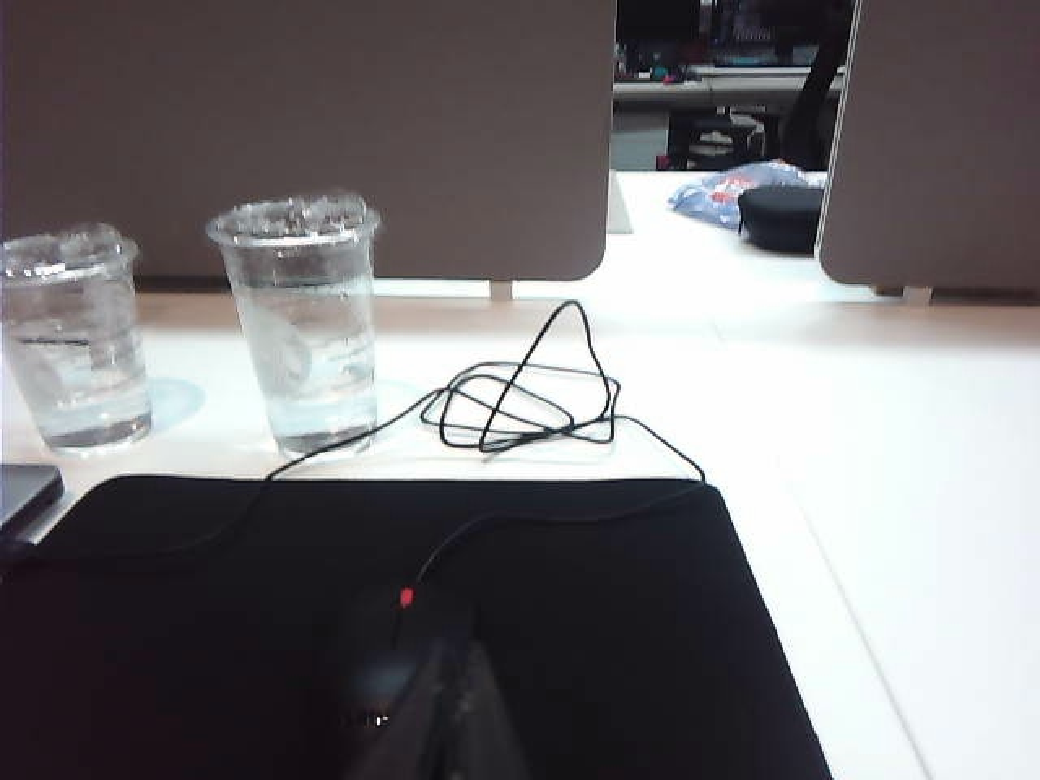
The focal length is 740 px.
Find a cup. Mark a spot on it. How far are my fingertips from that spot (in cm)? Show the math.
Where the fingertips would meet: pixel (460, 675), depth ≈ 9.6 cm
Cup: pixel (298, 252), depth ≈ 39.5 cm
Forward = object depth - fingertip depth = 39.5 - 9.6 = 29.9 cm
Right of the fingertips ≈ -11.4 cm
Down from the fingertips ≈ -10.9 cm
Total distance = √(forward² + right² + down²) = √(29.9² + (-11.4)² + (-10.9)²) = 33.8 cm
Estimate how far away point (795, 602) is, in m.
0.348
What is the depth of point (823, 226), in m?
0.688
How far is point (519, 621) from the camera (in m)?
0.328
